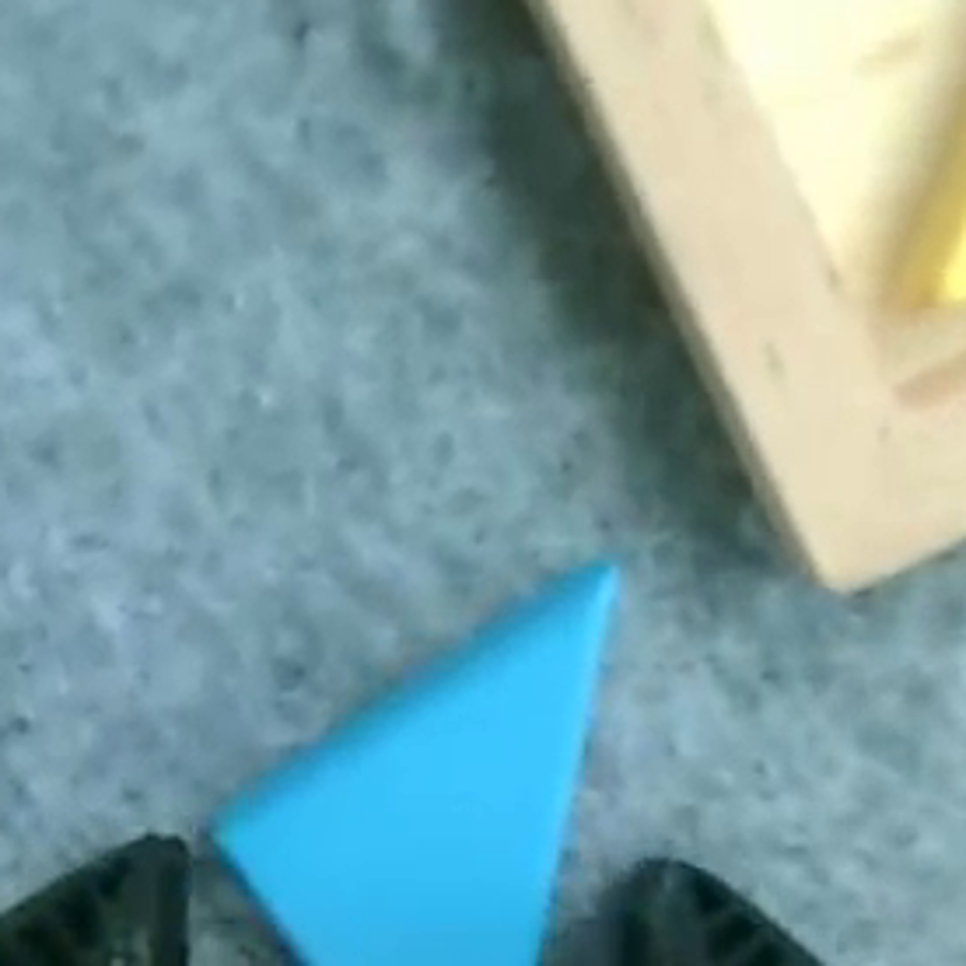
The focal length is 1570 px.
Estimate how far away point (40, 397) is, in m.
0.112
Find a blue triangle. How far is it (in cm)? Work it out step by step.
Position in the image: (432, 848)
Edges: (221, 809), (554, 876)
Size in the image = sqrt((554 - 221)^2 + (876 - 809)^2) = 340 px
Real size: about 2.4 cm
Distance = focal length * real size / size in the image = 1570 * 2.4 / 340 = 11.1 cm
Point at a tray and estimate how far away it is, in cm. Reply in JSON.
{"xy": [726, 208], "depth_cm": 10.0}
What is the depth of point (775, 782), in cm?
11.5
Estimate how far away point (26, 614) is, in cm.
11.5
